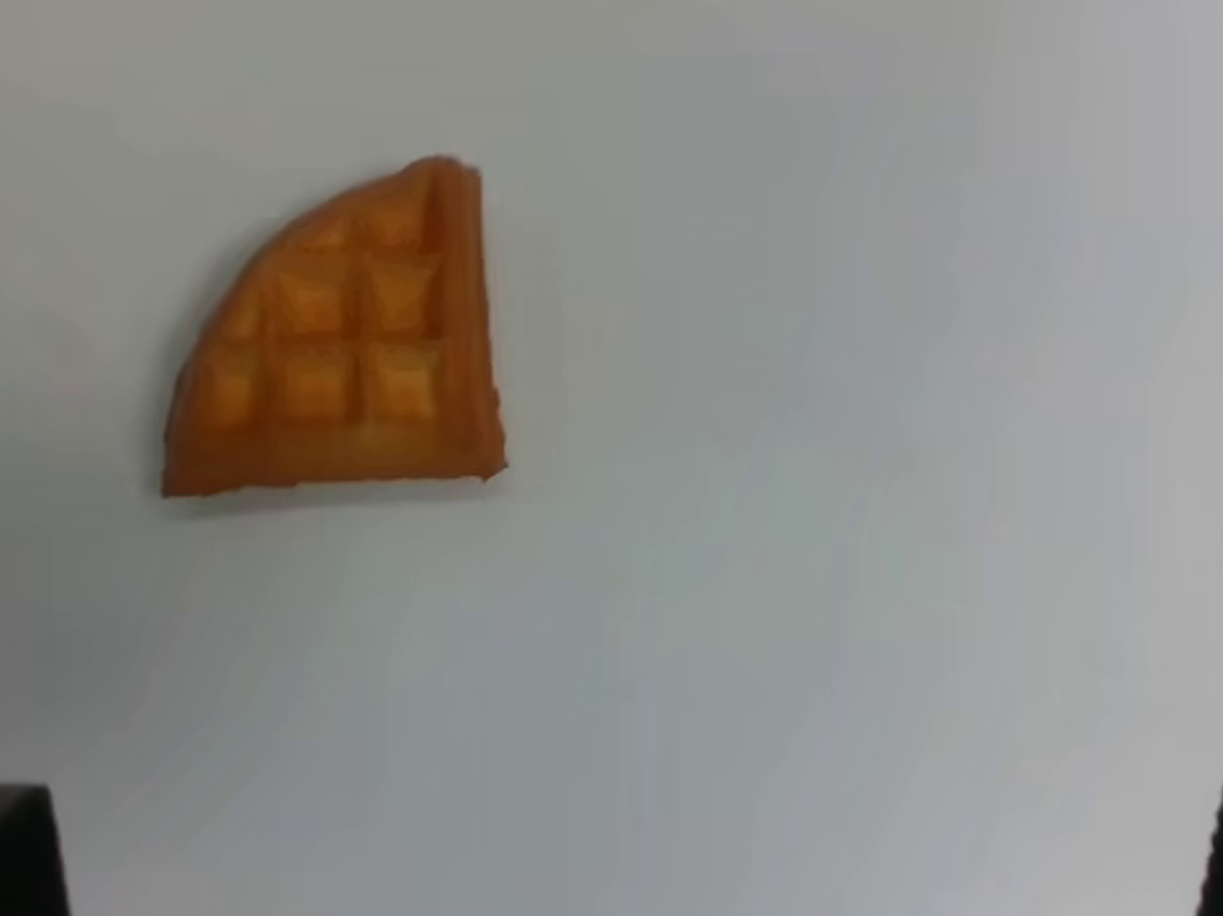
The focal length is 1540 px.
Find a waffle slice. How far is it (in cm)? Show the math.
Pixel: (331, 341)
Edge pixels: (204, 333), (487, 316)
Size in pixels = sqrt((487 - 204)^2 + (333 - 316)^2) = 284 px
Actual size: about 6.9 cm
Depth = focal length * actual size / size in pixels = 1540 * 6.9 / 284 = 37.4 cm
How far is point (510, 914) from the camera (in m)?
0.38
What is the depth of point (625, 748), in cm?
38.9
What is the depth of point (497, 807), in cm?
38.5
